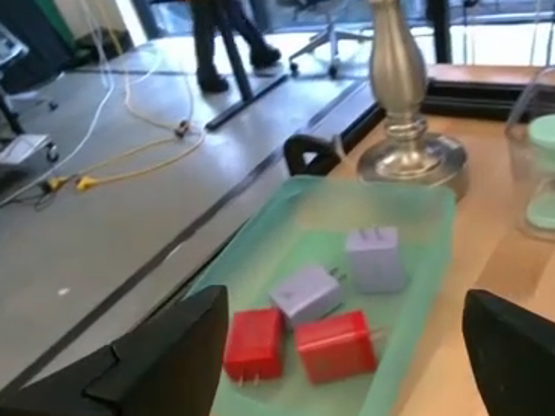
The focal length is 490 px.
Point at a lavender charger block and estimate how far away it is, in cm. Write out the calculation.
Location: (379, 278)
Edges: (369, 228), (381, 292)
Size in pixels = sqrt((381 - 369)**2 + (292 - 228)**2) = 65 px
Physical size ~ 6.1 cm
Depth = focal length * physical size / size in pixels = 490 * 6.1 / 65 = 46.0 cm
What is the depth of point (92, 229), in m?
2.35
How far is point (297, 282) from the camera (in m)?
0.45
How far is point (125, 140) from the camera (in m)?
3.12
